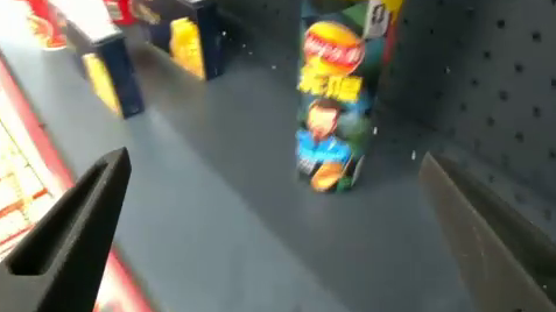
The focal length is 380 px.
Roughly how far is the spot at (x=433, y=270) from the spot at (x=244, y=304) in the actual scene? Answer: 161 millimetres.
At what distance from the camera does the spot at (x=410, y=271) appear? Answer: 326 millimetres.
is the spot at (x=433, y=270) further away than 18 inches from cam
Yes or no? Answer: No.
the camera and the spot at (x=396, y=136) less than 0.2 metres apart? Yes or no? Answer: No.
